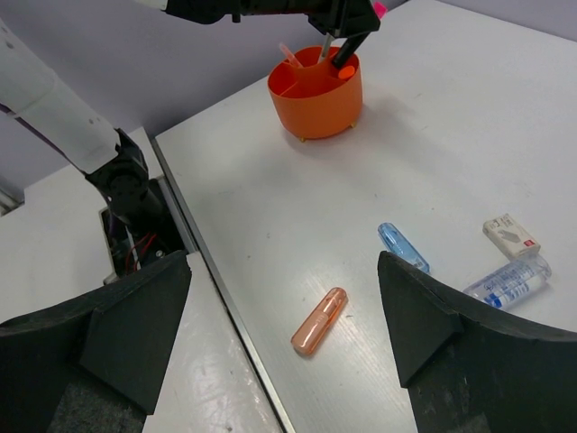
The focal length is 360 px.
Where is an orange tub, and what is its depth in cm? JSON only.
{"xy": [317, 104], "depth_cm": 52.1}
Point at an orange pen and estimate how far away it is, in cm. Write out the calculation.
Position in the image: (305, 340)
Endpoints: (298, 351), (340, 288)
Apparent span = sqrt((340 - 298)**2 + (351 - 288)**2) = 76 px
Physical span ~ 8.4 cm
Depth = focal length * physical span / apparent span = 360 * 8.4 / 76 = 39.8 cm
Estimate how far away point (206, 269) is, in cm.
48.3
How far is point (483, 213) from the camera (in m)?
0.43
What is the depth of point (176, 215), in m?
0.56
